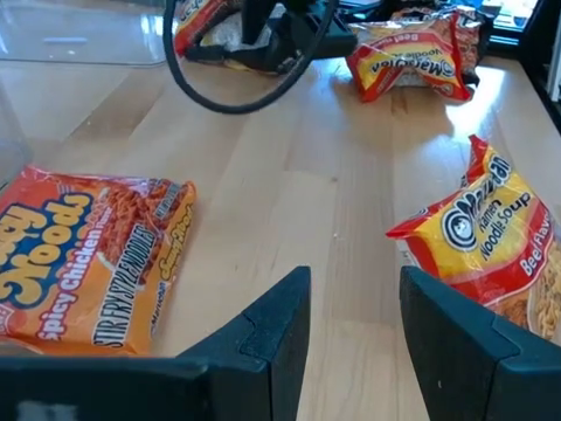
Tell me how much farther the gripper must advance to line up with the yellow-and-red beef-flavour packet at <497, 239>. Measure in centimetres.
10.3 centimetres
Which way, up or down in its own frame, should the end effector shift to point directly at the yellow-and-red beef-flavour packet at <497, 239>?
down
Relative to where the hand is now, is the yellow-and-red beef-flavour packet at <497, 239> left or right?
right
